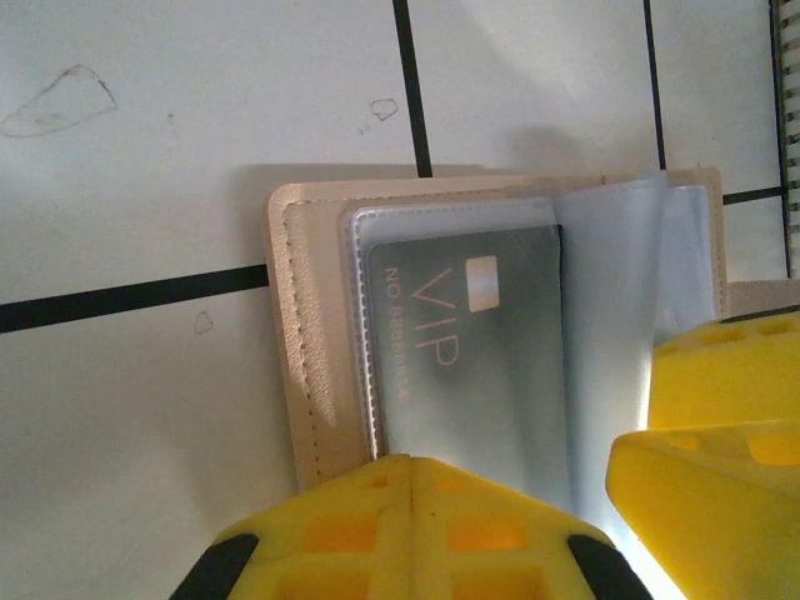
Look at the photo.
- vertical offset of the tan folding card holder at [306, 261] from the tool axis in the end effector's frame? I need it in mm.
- 41 millimetres up
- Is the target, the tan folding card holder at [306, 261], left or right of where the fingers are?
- Left
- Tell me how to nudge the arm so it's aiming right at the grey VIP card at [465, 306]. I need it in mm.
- 12 millimetres right / 26 millimetres up
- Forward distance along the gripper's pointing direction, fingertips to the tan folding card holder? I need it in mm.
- About 10 millimetres
